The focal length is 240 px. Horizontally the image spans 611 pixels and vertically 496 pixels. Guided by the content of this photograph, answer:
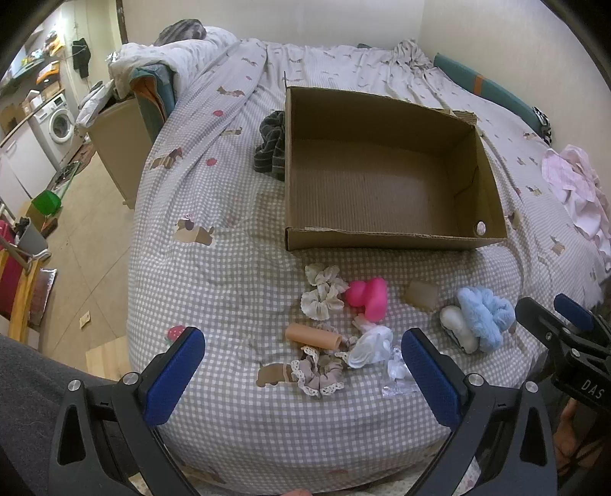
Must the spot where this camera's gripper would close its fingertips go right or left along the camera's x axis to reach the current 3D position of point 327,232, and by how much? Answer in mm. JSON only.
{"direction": "right", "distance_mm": 22}

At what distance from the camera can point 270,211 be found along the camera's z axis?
0.31 metres

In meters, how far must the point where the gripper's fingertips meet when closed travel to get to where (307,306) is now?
0.10

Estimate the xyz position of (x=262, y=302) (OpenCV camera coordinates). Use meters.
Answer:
(-0.042, 0.045, 0.239)

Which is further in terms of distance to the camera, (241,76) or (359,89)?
(359,89)

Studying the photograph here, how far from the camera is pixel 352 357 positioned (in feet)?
0.65

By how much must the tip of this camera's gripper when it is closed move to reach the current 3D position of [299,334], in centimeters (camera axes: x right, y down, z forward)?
(-0.3, 3.6, 8.5)

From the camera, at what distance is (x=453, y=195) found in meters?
0.33

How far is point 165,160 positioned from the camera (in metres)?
0.37

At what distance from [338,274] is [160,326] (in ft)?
0.69

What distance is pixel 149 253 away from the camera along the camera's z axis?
0.27 metres

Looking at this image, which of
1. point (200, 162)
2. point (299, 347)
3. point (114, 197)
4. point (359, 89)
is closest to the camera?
point (299, 347)

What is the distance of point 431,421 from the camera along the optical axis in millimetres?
171

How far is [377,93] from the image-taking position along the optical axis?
61.9 cm

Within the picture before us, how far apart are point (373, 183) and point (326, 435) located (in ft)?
1.05

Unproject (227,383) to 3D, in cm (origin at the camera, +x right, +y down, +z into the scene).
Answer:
(-7.0, 11.5, 18.9)

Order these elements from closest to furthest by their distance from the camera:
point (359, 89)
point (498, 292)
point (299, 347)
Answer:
point (299, 347), point (498, 292), point (359, 89)

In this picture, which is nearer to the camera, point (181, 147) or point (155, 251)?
point (155, 251)

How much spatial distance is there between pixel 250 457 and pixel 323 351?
0.420 feet

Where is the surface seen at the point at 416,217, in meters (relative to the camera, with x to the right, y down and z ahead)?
(0.166, -0.062, 0.312)

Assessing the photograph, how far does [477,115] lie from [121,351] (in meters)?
1.58

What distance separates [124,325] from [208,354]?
2.512 ft

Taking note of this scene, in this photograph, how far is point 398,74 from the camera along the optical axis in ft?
2.90

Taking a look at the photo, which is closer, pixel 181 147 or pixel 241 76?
pixel 181 147

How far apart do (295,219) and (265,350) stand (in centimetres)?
16.6

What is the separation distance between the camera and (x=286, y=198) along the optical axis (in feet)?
0.66

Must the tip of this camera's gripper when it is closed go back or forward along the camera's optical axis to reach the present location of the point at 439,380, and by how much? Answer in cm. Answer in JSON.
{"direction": "back", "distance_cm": 6.4}
